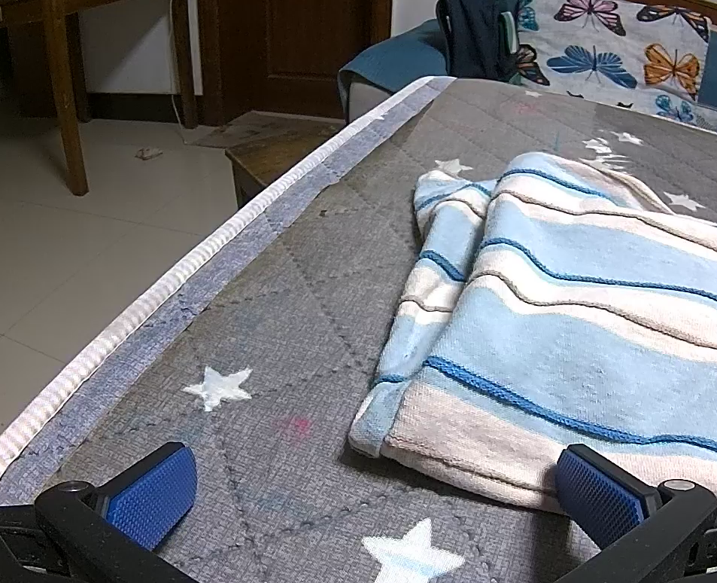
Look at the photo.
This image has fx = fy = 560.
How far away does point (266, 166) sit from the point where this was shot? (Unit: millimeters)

~1060 mm

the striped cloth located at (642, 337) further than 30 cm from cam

no

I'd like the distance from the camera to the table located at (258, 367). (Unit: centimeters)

~19.1 cm

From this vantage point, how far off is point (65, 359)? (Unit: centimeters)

~120.3 cm

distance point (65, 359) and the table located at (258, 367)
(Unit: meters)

~1.214 m

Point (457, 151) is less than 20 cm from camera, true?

no

